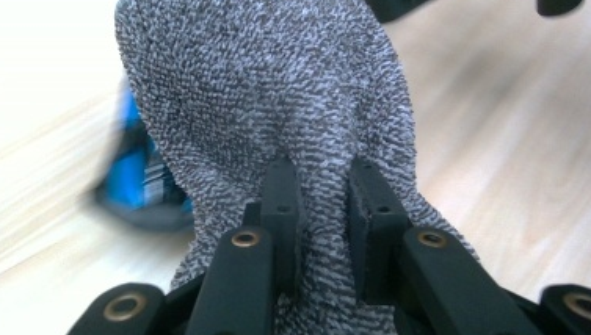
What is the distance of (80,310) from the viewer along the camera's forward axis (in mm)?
160

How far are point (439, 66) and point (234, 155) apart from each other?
222mm

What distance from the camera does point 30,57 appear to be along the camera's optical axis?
0.219m

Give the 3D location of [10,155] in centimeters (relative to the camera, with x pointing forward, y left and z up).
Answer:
(18.8, 16.2, 0.7)

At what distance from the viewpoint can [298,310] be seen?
8.2cm

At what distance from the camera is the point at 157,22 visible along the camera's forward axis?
9.7 cm

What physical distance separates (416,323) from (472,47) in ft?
0.919

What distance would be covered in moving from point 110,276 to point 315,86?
0.472 ft

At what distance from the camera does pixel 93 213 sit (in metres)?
0.180

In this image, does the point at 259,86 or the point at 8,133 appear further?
the point at 8,133

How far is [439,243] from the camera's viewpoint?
0.070 metres

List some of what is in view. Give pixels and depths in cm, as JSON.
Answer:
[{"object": "grey sock", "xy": [268, 94], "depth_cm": 9.8}]

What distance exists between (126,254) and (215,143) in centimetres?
10.6

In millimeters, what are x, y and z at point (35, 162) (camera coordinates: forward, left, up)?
(188, 148, 3)

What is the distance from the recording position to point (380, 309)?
83 mm

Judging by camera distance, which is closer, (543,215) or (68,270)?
(68,270)

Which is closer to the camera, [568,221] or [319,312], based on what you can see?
[319,312]

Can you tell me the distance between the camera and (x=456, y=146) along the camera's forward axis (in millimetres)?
235
